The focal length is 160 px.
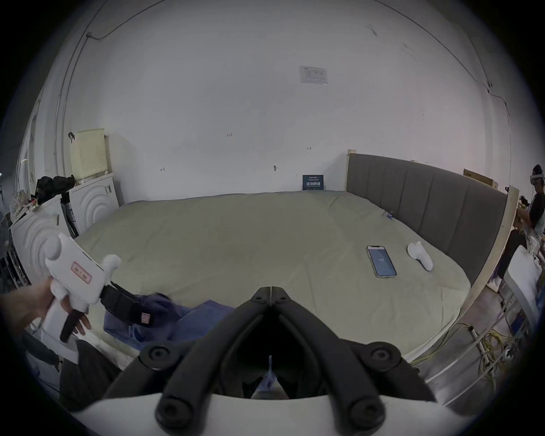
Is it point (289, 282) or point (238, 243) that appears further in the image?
point (238, 243)

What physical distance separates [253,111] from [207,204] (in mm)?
765

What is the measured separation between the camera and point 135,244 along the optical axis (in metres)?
0.53

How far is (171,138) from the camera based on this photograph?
1060 mm

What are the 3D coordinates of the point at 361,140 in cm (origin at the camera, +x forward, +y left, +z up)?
(112.9, -75.4, 66.3)

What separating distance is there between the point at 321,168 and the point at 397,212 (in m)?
0.75

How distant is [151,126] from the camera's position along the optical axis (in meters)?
0.99

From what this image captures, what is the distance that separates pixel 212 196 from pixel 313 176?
0.84m

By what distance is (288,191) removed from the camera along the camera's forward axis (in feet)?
3.98

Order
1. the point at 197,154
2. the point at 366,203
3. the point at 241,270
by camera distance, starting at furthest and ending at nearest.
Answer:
the point at 197,154 > the point at 366,203 > the point at 241,270

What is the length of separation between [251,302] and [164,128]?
151.8cm

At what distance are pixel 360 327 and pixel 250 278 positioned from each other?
296 millimetres

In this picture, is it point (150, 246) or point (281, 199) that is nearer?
point (150, 246)

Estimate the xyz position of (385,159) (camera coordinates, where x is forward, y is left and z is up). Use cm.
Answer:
(69.0, -60.6, 31.6)

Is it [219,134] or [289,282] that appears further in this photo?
[219,134]

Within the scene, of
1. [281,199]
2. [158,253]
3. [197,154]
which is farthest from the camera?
[197,154]

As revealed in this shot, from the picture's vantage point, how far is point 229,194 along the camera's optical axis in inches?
47.56

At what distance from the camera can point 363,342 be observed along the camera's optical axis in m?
0.22

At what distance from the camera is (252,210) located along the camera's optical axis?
2.831 feet

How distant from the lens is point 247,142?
3.691 ft

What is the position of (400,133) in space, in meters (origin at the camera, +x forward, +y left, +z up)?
(1.087, -1.237, 0.818)

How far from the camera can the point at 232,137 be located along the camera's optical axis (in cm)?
110.2

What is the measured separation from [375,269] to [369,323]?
18.6cm
